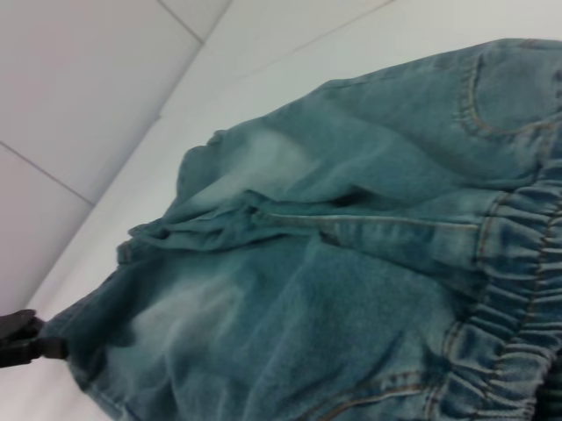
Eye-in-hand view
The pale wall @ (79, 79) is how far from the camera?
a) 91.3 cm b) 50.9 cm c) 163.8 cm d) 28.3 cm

a)

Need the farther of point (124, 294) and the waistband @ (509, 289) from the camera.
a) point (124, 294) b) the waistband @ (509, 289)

a)

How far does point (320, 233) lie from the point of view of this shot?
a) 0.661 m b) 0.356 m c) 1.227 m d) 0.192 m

b)

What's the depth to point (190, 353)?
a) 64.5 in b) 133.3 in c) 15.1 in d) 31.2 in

c)

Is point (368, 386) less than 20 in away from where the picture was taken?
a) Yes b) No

a)

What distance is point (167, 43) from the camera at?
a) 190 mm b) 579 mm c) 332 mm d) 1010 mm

d)

